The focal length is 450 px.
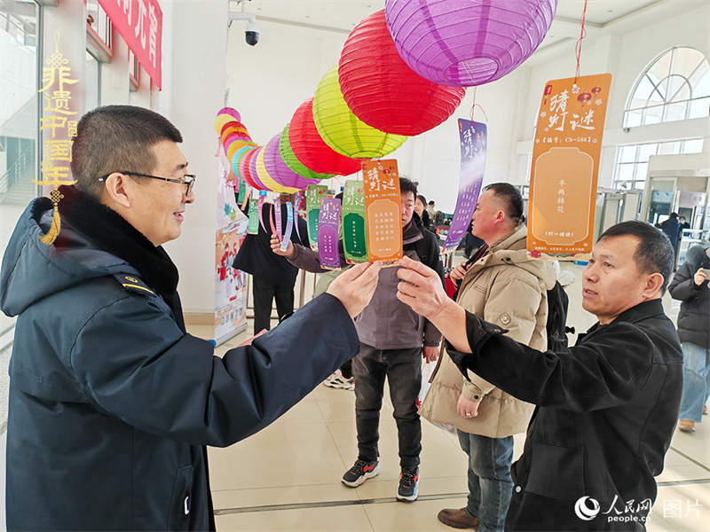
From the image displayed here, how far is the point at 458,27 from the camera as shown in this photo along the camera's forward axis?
81cm

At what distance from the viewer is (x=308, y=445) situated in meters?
2.98

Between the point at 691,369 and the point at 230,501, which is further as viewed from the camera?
the point at 691,369

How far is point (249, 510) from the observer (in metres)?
2.30

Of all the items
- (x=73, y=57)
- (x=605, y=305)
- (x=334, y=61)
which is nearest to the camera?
(x=605, y=305)

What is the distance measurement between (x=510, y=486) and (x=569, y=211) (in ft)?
5.12

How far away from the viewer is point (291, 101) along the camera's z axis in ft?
46.5

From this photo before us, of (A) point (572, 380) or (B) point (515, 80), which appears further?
(B) point (515, 80)

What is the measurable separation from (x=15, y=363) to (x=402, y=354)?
181 centimetres

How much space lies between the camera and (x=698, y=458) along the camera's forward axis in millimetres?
3113

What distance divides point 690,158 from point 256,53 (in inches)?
474

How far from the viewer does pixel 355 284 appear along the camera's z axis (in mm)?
1036

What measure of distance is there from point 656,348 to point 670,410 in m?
0.18

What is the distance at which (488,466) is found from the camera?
6.68 ft

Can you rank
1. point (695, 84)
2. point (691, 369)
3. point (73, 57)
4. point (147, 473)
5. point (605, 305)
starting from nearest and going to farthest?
1. point (147, 473)
2. point (605, 305)
3. point (73, 57)
4. point (691, 369)
5. point (695, 84)

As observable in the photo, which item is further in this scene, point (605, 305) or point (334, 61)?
point (334, 61)

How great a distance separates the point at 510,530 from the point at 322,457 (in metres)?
1.74

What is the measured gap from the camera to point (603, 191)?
37.3 feet

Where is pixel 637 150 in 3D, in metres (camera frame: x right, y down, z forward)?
(8.49, -3.48, 13.36)

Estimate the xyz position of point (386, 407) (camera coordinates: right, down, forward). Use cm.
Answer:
(26, 116, 366)

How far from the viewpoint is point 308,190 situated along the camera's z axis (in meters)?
2.38

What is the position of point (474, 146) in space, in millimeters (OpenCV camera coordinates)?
(347, -347, 1293)

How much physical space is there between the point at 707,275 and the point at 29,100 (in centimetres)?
411
